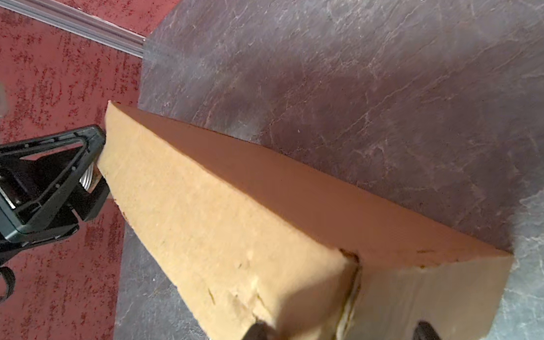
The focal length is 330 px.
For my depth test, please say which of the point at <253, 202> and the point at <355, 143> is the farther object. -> The point at <355, 143>
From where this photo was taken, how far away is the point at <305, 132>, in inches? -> 13.6 in
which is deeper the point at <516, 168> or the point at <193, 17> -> The point at <193, 17>
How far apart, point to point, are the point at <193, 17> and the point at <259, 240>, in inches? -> 23.7 in
